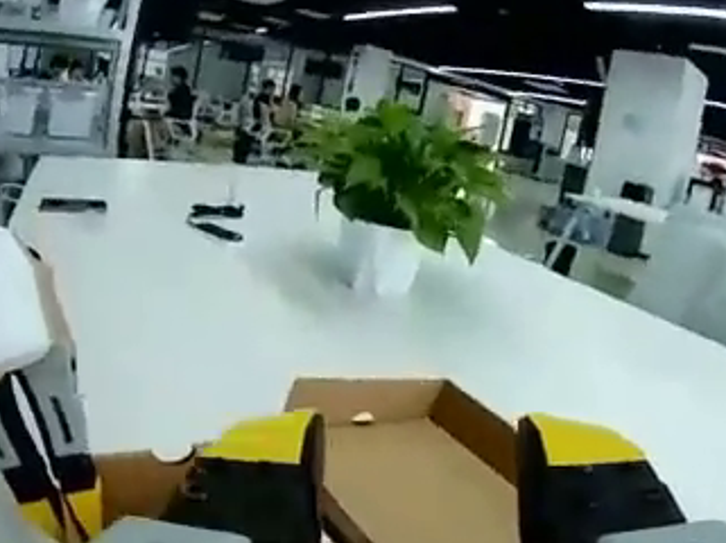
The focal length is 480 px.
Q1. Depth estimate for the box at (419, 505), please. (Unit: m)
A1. The box at (419, 505) sits about 0.257 meters away.

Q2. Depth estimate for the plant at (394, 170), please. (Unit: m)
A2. The plant at (394, 170) sits about 0.740 meters away.

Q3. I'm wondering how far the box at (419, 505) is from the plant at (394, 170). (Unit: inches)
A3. ~21.3 inches

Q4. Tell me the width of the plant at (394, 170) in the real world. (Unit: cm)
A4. That'd be about 17.8 centimeters.

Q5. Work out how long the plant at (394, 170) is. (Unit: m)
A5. Best guess, 0.338 meters.

